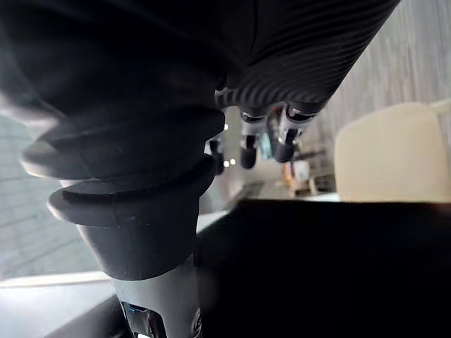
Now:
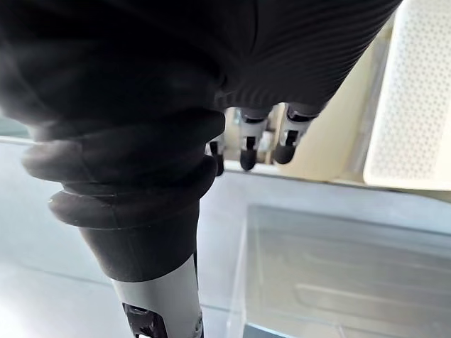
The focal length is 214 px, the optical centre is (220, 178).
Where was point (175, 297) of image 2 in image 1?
on the gripper
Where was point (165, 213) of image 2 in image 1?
on the gripper
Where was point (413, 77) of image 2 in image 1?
out of view
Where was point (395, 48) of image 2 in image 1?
out of view
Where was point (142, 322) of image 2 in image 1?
on the gripper
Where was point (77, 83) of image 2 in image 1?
on the gripper
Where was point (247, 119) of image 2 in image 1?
on the gripper
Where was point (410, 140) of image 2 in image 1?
out of view
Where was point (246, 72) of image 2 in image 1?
on the gripper
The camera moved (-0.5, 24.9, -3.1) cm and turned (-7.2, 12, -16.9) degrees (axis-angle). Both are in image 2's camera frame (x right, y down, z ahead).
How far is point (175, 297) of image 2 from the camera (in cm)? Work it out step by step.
Same point in image 1: it moves with the camera, so can't triangulate
Estimated depth ≈ 7.8 cm
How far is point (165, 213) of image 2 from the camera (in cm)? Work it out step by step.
Same point in image 1: it moves with the camera, so can't triangulate
Estimated depth ≈ 6.0 cm
